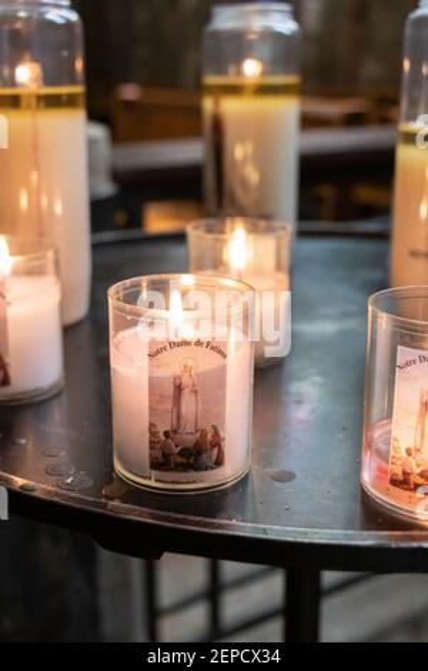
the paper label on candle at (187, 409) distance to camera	52.3 centimetres
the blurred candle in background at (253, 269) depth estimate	70.5 centimetres
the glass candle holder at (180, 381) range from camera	52.0 centimetres
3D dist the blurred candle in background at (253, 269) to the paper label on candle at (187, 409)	19.6 centimetres
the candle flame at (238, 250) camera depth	68.1 centimetres
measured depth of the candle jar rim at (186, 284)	58.2 centimetres
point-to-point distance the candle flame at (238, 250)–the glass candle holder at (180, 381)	17.5 centimetres
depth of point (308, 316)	74.6 centimetres
